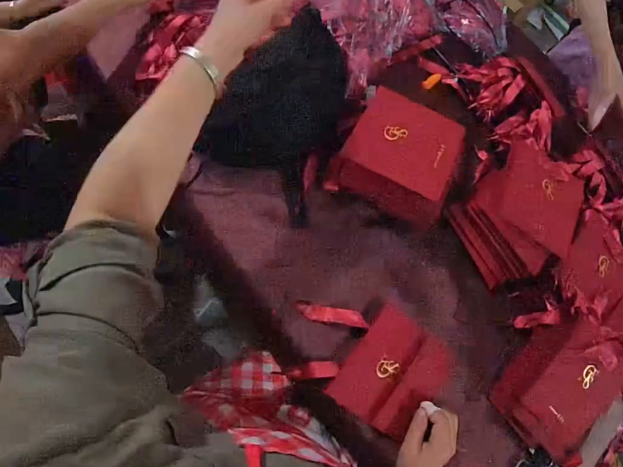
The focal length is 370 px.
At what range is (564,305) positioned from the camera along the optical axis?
0.473m

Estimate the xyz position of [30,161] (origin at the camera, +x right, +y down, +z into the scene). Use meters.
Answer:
(-0.470, -0.124, 0.489)

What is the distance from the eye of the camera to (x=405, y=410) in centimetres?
43.6

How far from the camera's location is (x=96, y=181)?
274 mm

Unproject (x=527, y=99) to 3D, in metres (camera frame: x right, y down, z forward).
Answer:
(0.406, -0.240, 0.573)

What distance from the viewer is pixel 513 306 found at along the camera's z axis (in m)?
0.485

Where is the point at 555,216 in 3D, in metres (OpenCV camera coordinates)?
(0.392, -0.026, 0.503)

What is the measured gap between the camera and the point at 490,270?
0.499 m

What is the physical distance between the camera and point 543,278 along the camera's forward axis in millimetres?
493

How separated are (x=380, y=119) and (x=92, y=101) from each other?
1.583 ft

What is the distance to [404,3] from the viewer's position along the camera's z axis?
59.0cm

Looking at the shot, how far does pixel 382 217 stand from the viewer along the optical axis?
0.505m

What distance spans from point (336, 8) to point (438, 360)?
54.5 centimetres

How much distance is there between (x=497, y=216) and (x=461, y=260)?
8.9cm

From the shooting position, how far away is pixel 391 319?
0.468 metres
